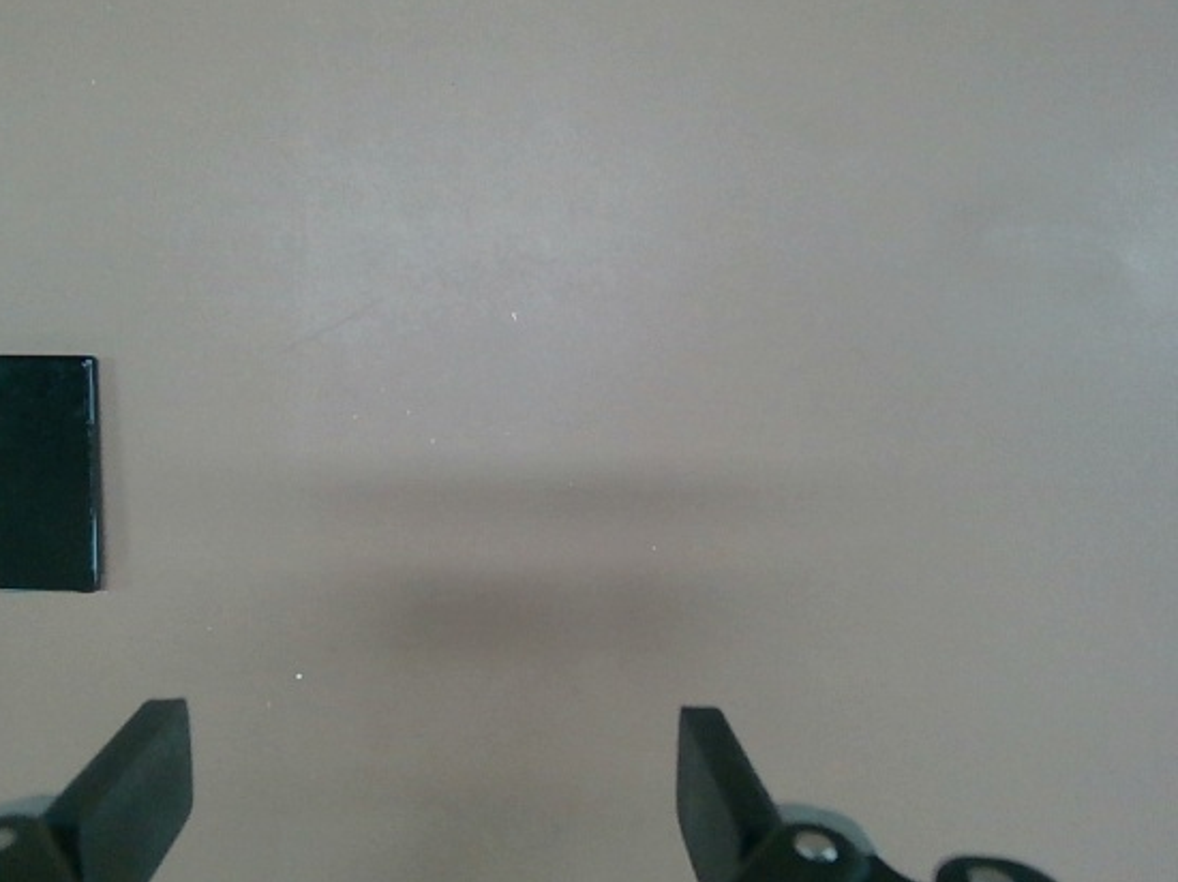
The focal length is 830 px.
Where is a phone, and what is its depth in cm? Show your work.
Pixel: (43, 452)
Endpoints: (39, 357), (46, 590)
Span in pixels = √((46 - 39)² + (590 - 357)²) = 233 px
Real span ≈ 15.7 cm
Distance = focal length · real span / span in pixels = 830 · 15.7 / 233 = 55.9 cm
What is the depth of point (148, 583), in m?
0.560
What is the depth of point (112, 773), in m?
0.123
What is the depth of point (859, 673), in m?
0.568
